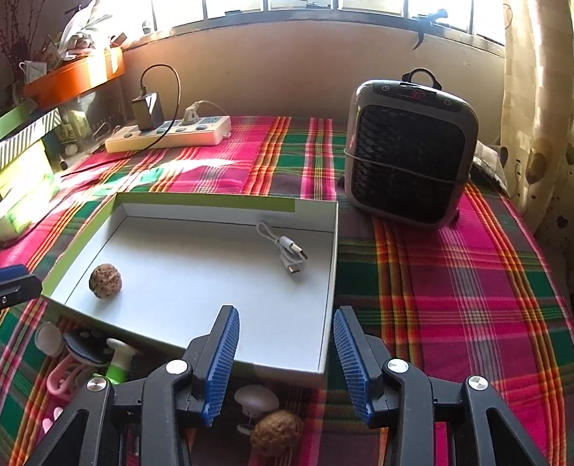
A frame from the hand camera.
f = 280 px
Q1. What's the range from the camera to the spot at <384, 58>?
A1. around 44.2 centimeters

Q2. quick check: the spot at <354, 416> or the spot at <371, 286> closer to cam?
A2. the spot at <354, 416>

Q3. How much farther than the spot at <79, 366> is the spot at <118, 281> from the camera?
A3. around 6.3 centimeters

Q4. Depth-wise, the spot at <412, 20> or the spot at <96, 371>: which comes first?
A4. the spot at <96, 371>

Q5. Say the depth of the white cap @ <256, 397>.
A5. around 13.2 centimeters

